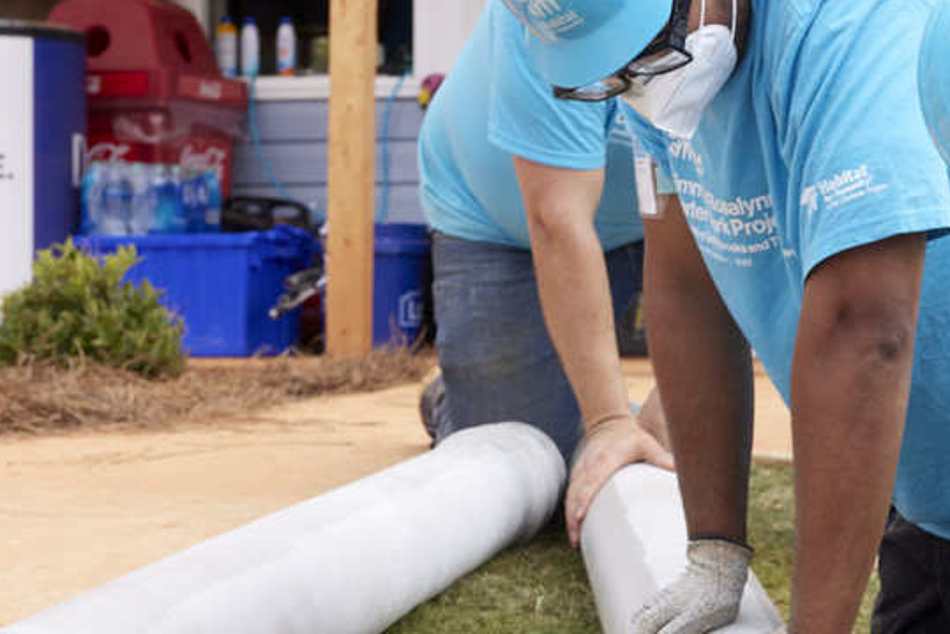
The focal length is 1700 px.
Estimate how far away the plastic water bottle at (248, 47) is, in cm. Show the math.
Endpoints: (251, 17), (249, 78)
Physical size ~ 26.8 cm
Apparent size = sqrt((251 - 249)**2 + (78 - 17)**2) = 61 px
Depth = focal length * physical size / apparent size = 1700 * 26.8 / 61 = 746.9 cm
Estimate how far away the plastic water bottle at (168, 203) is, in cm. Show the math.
Endpoints: (168, 164), (168, 232)
Physical size ~ 28.2 cm
Apparent size = 232 - 164 = 68 px
Depth = focal length * physical size / apparent size = 1700 * 28.2 / 68 = 705.0 cm
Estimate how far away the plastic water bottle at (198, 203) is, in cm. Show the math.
Endpoints: (200, 169), (205, 232)
Physical size ~ 26.6 cm
Apparent size = sqrt((205 - 200)**2 + (232 - 169)**2) = 63 px
Depth = focal length * physical size / apparent size = 1700 * 26.6 / 63 = 717.8 cm
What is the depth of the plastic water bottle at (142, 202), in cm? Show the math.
Endpoints: (142, 163), (142, 234)
Physical size ~ 29.2 cm
Apparent size = 234 - 163 = 71 px
Depth = focal length * physical size / apparent size = 1700 * 29.2 / 71 = 699.2 cm
